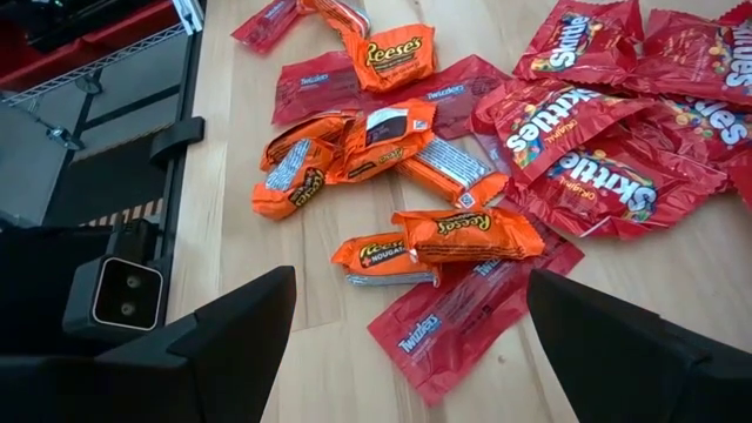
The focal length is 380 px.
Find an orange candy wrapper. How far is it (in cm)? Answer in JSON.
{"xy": [482, 234], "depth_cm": 19.6}
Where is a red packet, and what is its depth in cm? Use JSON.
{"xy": [581, 51], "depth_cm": 23.0}
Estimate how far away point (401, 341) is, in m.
0.202
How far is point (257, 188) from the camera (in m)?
0.269
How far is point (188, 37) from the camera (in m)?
0.429
